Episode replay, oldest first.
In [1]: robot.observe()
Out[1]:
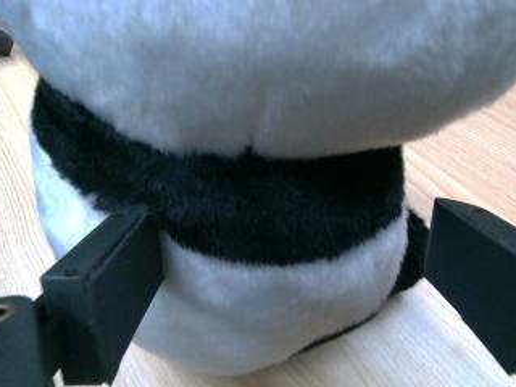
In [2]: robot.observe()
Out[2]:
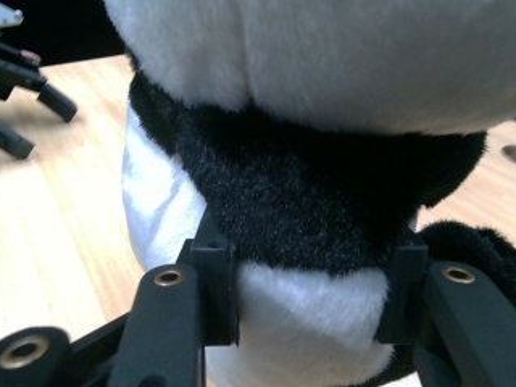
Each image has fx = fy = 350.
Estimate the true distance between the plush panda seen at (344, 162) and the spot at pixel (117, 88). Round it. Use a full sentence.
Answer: The Euclidean distance from the plush panda seen at (344, 162) to the spot at pixel (117, 88) measures 0.49 metres.
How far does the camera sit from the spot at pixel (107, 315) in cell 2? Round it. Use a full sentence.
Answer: The distance between the lens and the spot at pixel (107, 315) in cell 2 is 0.21 metres.
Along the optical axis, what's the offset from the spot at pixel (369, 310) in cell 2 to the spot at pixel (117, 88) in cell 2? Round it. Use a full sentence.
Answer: The distance from the camera to the spot at pixel (117, 88) in cell 2 exceeds that to the spot at pixel (369, 310) in cell 2 by 0.42 metres.
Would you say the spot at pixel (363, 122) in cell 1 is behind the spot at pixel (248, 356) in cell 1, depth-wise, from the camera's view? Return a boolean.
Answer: false
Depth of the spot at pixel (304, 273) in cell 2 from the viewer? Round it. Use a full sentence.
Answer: Along the camera's viewing axis, the spot at pixel (304, 273) in cell 2 is 0.08 metres out.
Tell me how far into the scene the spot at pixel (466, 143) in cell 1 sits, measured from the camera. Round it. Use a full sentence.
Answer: Relative to the camera, the spot at pixel (466, 143) in cell 1 sits at a depth of 0.24 metres.
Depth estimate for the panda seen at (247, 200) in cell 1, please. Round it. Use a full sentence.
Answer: The panda seen at (247, 200) in cell 1 is at a depth of 0.09 metres.
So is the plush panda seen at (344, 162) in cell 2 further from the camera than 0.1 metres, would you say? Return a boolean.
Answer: false
